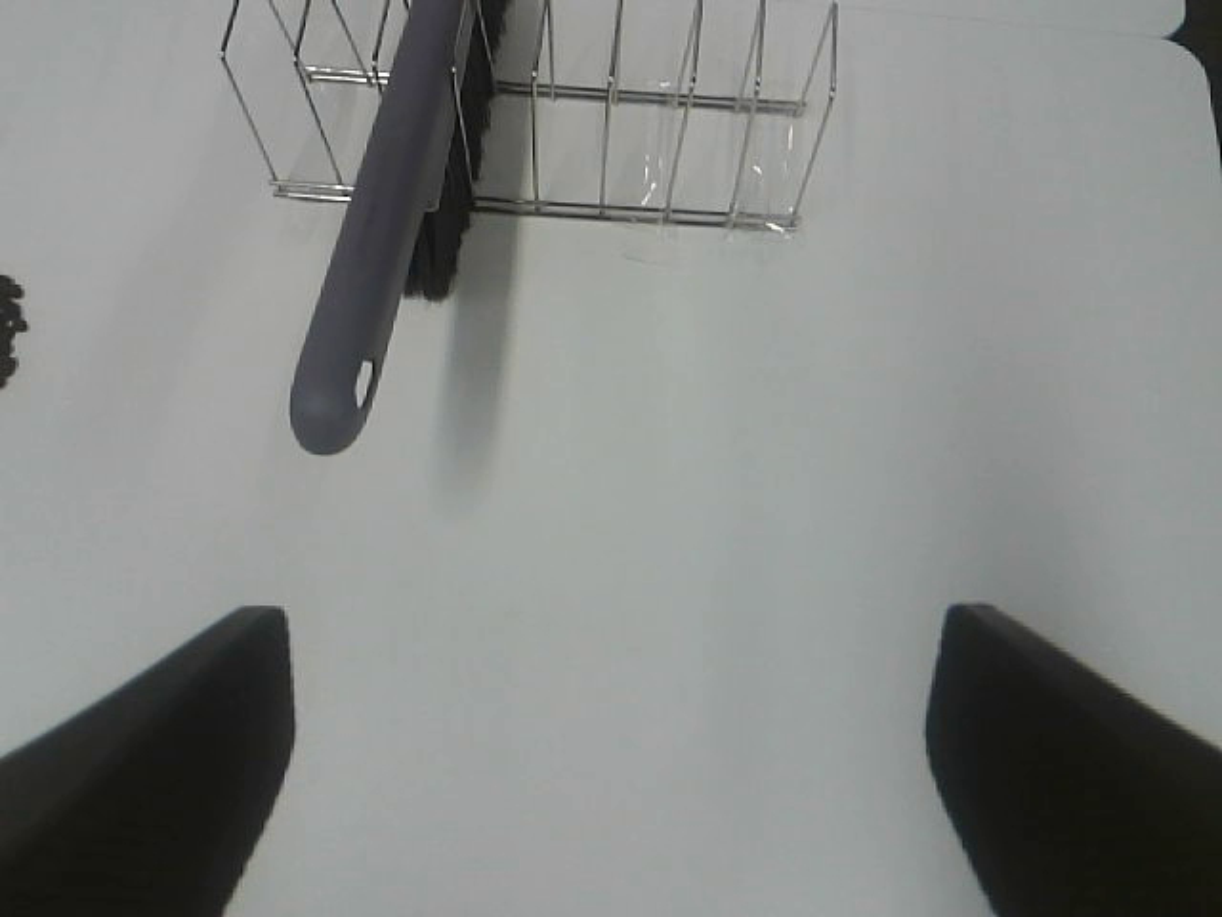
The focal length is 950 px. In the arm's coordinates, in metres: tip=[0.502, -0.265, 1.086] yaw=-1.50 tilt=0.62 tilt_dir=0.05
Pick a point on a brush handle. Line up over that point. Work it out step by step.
Brush handle: pixel (401, 172)
Spot straight below the gripper: (579, 674)
Gap right in the picture ≈ -0.079 m
Gap up in the picture ≈ 0.208 m
Picture right, in the arm's axes = (cos(yaw), sin(yaw)) = (cos(-1.50), sin(-1.50)) = (0.071, -0.997)
Picture up, in the arm's axes = (-sin(yaw), cos(yaw)) = (0.997, 0.071)
Move = gap right × picture right + gap up × picture up = -0.079 × (0.071, -0.997) + 0.208 × (0.997, 0.071) = (0.202, 0.094) m
Target = tip + move = (0.502, -0.265) + (0.202, 0.094) = (0.704, -0.171) m
Distance to move = √(0.202² + 0.094²) = 0.223 m
Lined up already (within 0.02 m)? 0.223 ≥ 0.02, so no
